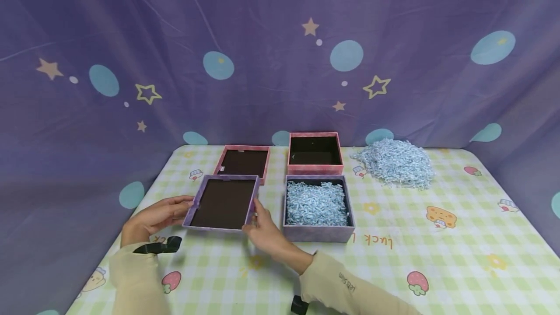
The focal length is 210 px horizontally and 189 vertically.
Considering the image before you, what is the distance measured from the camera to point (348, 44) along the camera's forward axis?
0.46m

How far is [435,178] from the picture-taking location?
23.43 inches

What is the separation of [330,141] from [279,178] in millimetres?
207

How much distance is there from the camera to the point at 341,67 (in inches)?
19.37

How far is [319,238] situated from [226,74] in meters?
0.48

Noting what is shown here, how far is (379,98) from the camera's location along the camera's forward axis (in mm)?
556

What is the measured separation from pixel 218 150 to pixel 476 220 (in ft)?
2.48

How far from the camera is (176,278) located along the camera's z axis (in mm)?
444

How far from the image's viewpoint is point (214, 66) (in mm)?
497

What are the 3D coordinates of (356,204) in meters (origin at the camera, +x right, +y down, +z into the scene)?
(0.188, 0.140, 0.555)

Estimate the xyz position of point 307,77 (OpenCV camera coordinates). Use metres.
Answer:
(0.054, -0.225, 0.527)

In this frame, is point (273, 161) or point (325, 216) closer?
point (325, 216)

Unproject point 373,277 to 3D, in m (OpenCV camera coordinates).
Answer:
(0.183, 0.275, 0.432)

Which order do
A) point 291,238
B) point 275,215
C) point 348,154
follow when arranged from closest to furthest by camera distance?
point 291,238
point 275,215
point 348,154

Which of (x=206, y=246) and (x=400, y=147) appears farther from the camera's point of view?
(x=400, y=147)

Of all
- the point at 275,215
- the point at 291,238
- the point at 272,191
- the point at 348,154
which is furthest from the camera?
the point at 348,154

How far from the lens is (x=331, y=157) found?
26.46 inches

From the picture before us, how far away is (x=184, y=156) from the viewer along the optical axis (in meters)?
0.71

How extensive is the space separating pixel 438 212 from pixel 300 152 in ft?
1.34

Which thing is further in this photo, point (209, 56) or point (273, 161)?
point (273, 161)

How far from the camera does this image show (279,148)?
71.8 cm

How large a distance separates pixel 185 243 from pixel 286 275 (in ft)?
0.83

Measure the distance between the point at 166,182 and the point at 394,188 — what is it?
2.191ft
